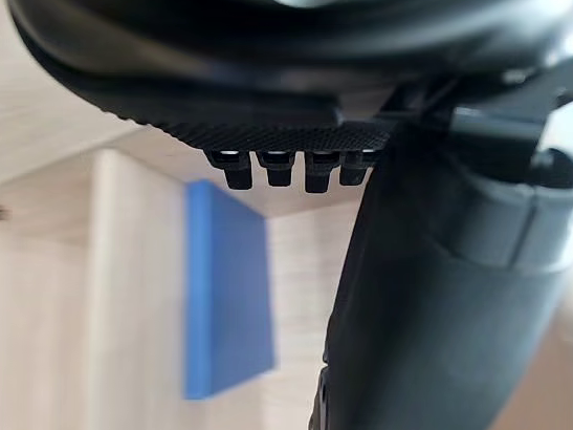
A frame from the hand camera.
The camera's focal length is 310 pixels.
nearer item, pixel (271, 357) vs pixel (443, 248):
Pixel (443, 248).
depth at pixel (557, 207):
4.1 centimeters.
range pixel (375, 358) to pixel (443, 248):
2.4 centimeters.
